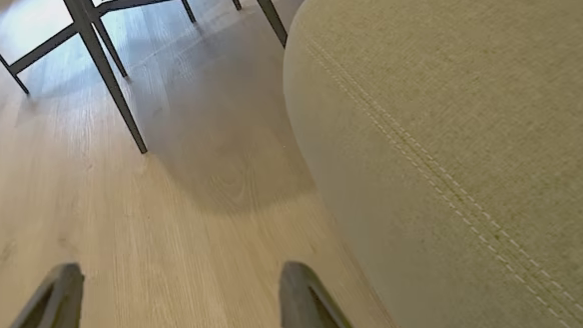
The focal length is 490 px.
Prompt: How far is the spot at pixel 123,103 from the spot at pixel 350,175?
1. 78.8 centimeters 2. 159.5 centimeters 3. 112.1 centimeters 4. 55.4 centimeters
Response: 1. 78.8 centimeters

Prompt: If you measured from the camera, would the spot at pixel 121,135 or the spot at pixel 350,175 be closer?
1. the spot at pixel 350,175 2. the spot at pixel 121,135
Response: 1. the spot at pixel 350,175

Prompt: how far is the spot at pixel 512,3 from the spot at pixel 216,65 in real life
1. 100.4 centimeters 2. 214.5 centimeters
Response: 1. 100.4 centimeters

Prompt: Could you figure out which of the spot at pixel 486,10 and the spot at pixel 123,103 is farther away?
1. the spot at pixel 123,103 2. the spot at pixel 486,10
Response: 1. the spot at pixel 123,103

Prompt: Camera-to-spot at pixel 216,65 range?
1. 127.1 centimeters 2. 218.3 centimeters 3. 374.9 centimeters
Response: 1. 127.1 centimeters

Prompt: At what distance from the camera does the spot at pixel 512,3 appear?
1. 17.7 centimeters 2. 62.6 centimeters 3. 9.4 centimeters 4. 33.3 centimeters
Response: 4. 33.3 centimeters

Prompt: Need depth of the spot at pixel 518,237 from the camera.
1. 36.7 centimeters 2. 13.1 centimeters 3. 26.0 centimeters 4. 18.5 centimeters
Response: 3. 26.0 centimeters

